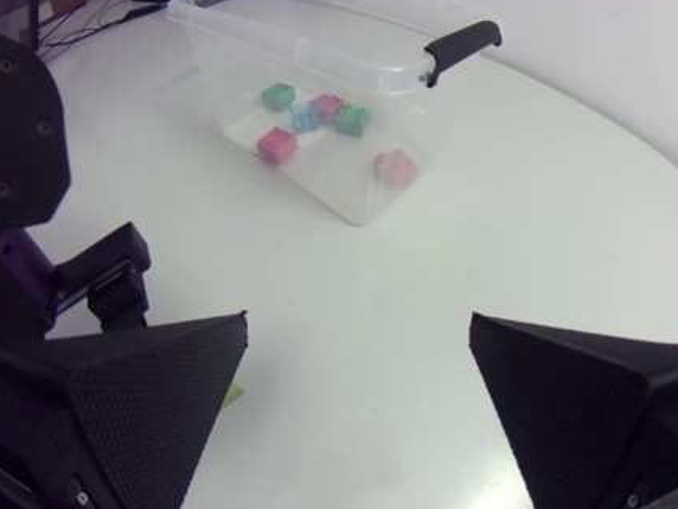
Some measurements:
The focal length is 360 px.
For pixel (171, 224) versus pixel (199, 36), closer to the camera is pixel (199, 36).
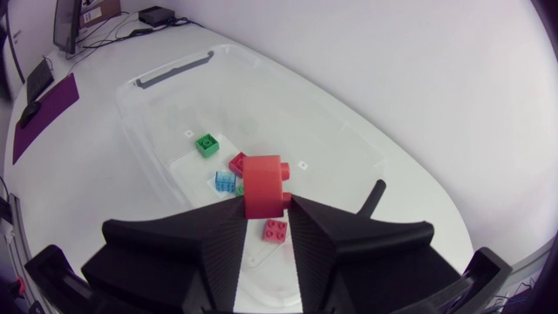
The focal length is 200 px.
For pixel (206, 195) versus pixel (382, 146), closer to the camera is pixel (206, 195).
